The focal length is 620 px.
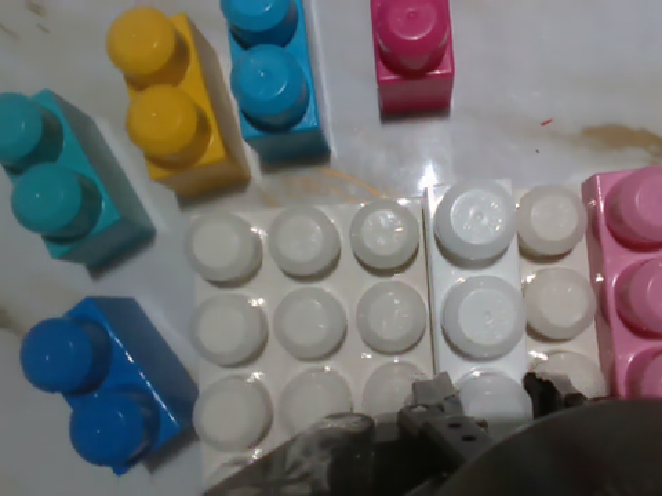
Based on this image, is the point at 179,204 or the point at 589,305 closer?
the point at 589,305

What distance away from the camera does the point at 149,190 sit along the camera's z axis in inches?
11.52

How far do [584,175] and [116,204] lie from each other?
19.8 cm

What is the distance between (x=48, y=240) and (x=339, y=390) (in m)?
0.126

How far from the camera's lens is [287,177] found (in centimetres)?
28.5

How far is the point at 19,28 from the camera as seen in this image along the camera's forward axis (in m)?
0.308

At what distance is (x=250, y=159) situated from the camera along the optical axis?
287mm

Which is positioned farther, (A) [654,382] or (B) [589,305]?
(B) [589,305]

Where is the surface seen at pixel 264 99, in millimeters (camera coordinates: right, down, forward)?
(-24, -54, 230)

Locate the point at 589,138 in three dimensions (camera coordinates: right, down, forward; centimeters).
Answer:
(11.5, -4.9, 27.0)

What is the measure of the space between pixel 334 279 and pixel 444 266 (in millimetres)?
59

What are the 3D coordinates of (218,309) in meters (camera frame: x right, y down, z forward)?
(-0.043, 0.024, 0.244)

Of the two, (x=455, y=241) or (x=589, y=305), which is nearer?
(x=455, y=241)

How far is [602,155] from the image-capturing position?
0.881 ft

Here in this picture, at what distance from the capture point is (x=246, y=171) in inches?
10.94

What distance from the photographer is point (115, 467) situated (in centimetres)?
23.8

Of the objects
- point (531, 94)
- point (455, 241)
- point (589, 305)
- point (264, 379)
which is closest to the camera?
point (455, 241)

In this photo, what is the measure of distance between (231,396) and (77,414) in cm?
5.3

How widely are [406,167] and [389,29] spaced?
0.224 feet

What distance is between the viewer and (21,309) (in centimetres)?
29.2

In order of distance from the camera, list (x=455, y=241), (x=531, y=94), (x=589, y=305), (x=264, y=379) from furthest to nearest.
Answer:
1. (x=531, y=94)
2. (x=264, y=379)
3. (x=589, y=305)
4. (x=455, y=241)

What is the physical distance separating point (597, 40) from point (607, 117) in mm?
36

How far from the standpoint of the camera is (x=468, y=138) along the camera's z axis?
277 millimetres
